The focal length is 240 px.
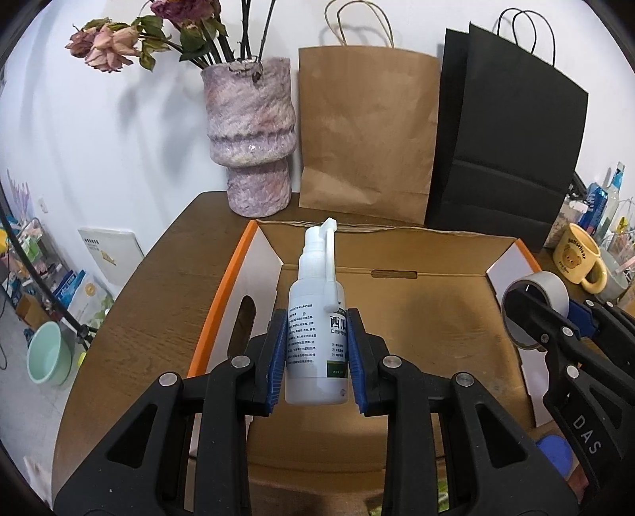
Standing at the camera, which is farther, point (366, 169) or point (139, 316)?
point (366, 169)

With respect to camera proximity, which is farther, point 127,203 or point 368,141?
point 127,203

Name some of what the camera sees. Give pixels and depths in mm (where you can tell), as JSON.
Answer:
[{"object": "tape roll", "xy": [536, 294]}, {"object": "open cardboard box", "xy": [429, 318], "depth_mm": 237}, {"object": "black paper bag", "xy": [504, 143], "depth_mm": 234}, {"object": "pink fuzzy vase", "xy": [250, 135], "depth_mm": 276}, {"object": "brown paper bag", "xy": [365, 135], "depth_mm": 311}, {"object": "brown table", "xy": [159, 302], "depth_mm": 249}]

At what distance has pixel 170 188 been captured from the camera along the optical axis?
486mm

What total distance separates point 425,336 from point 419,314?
0.03 m

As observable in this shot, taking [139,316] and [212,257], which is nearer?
[139,316]

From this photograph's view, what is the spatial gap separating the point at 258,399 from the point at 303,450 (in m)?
0.13

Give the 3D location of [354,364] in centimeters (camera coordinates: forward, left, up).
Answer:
(8.4, -1.4, -4.2)

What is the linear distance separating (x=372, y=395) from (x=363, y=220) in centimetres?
32.1

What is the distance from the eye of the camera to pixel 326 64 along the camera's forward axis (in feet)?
0.88

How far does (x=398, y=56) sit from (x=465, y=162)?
0.558ft

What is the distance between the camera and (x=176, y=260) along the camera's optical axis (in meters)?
0.30

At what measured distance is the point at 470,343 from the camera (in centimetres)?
20.7

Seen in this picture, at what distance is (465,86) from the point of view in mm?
204

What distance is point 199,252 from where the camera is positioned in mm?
317

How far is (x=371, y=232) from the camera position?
0.25 metres

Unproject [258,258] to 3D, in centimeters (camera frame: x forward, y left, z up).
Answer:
(23.7, 5.7, -0.7)

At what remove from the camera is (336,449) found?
14.4 cm
